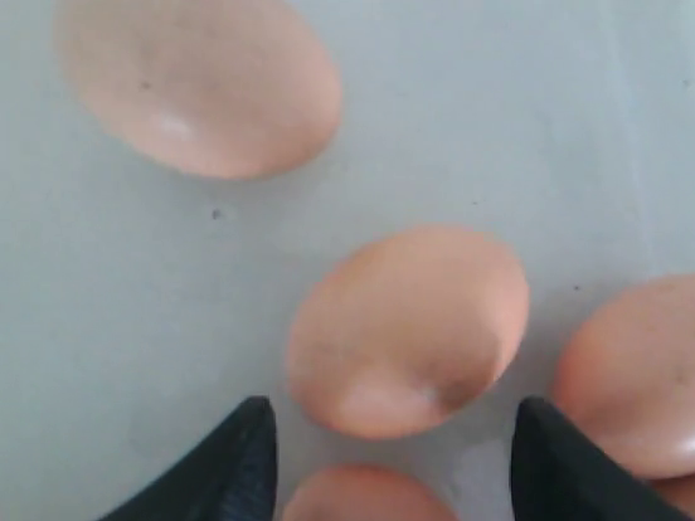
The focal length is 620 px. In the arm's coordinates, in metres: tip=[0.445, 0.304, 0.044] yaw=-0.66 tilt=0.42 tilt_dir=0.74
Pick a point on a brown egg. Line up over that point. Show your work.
Brown egg: pixel (675, 376)
Spot straight below the gripper: (396, 438)
Error right in the picture ≈ 0.056 m
Error up in the picture ≈ 0.013 m
Picture right, in the arm's axes = (cos(yaw), sin(yaw)) = (cos(-0.66), sin(-0.66)) = (0.790, -0.613)
Picture up, in the arm's axes = (-sin(yaw), cos(yaw)) = (0.613, 0.790)
Move = error right × picture right + error up × picture up = 0.056 × (0.790, -0.613) + 0.013 × (0.613, 0.790) = (0.052, -0.024) m
New position = tip + move = (0.445, 0.304) + (0.052, -0.024) = (0.497, 0.280) m
Distance to move = √(0.052² + (-0.024)²) = 0.057 m
Lined up before moving (within 0.02 m)? 0.057 ≥ 0.02, so no
